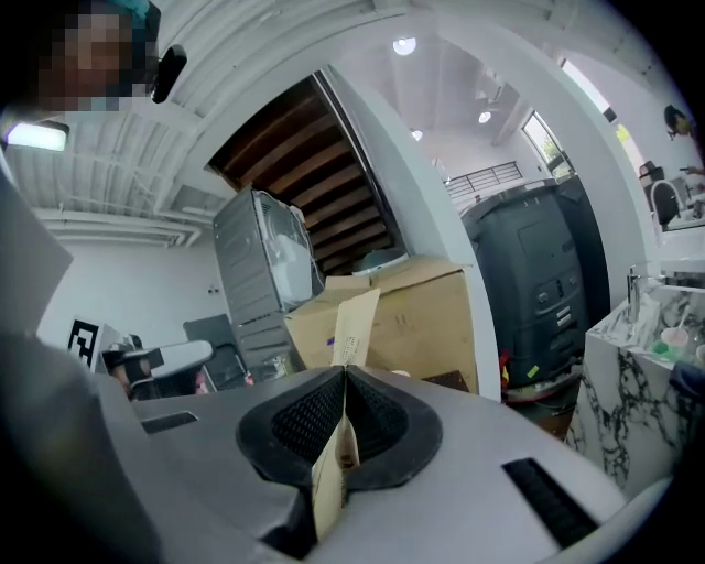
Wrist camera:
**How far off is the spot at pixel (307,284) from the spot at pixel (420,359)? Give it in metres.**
About 0.825 m

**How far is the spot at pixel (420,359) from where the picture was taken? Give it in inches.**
About 15.0 in

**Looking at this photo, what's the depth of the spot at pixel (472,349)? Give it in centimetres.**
About 34.5 cm

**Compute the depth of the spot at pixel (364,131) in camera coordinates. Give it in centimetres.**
About 116.9 cm

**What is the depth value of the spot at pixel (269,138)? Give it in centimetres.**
About 113.5 cm

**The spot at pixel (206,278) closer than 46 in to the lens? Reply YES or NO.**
NO

